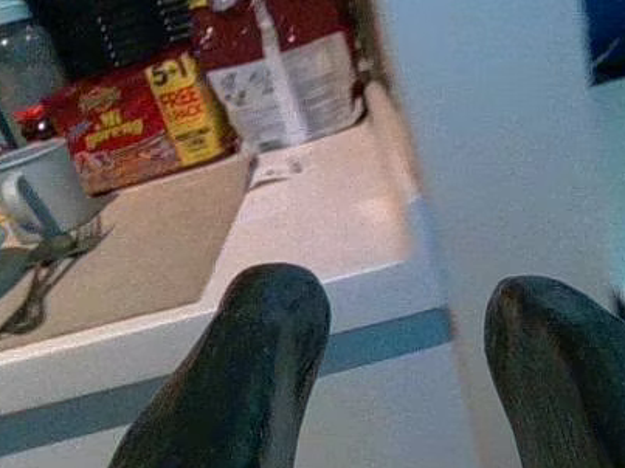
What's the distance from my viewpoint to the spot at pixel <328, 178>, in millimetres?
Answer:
Roughly 533 millimetres
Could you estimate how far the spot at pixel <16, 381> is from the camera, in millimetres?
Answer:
Roughly 386 millimetres
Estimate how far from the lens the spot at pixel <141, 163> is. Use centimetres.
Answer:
Roughly 70.8 centimetres
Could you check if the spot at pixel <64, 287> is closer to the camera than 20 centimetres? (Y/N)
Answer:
N
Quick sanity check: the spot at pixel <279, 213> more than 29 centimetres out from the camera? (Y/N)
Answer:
Y
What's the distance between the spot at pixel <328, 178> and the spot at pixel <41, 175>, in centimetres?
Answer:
Roughly 26.6 centimetres
